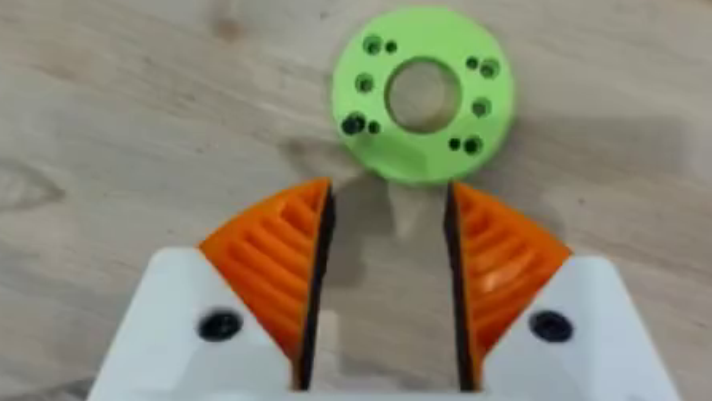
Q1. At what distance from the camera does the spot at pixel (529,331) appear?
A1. 116mm

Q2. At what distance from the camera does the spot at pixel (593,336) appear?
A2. 115mm

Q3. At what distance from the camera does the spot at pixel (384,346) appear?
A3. 236mm

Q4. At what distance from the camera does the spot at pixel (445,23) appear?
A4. 210mm

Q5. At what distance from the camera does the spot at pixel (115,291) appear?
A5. 233mm

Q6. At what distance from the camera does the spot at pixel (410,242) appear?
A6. 230mm

